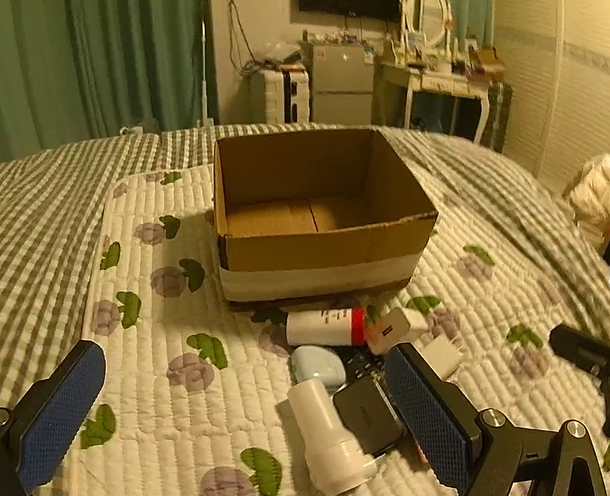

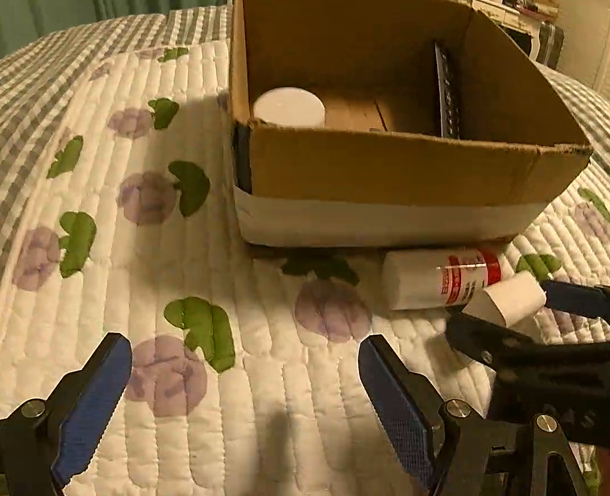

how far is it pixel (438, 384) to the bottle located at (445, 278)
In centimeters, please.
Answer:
6.0 cm
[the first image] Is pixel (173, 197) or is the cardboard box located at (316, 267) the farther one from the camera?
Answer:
pixel (173, 197)
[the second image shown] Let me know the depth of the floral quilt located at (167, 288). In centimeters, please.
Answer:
17.1 cm
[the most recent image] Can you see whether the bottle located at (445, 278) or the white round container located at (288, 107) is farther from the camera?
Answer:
the bottle
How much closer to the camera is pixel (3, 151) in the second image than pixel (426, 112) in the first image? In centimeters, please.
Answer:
214.7 cm
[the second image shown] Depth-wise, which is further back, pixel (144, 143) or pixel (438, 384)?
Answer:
pixel (144, 143)
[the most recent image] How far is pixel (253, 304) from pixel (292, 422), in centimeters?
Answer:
6.6 cm
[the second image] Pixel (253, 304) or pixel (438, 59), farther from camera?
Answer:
pixel (438, 59)
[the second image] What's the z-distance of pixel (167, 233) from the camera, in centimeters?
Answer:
19.2 cm
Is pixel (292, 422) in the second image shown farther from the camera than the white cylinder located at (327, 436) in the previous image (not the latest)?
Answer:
no
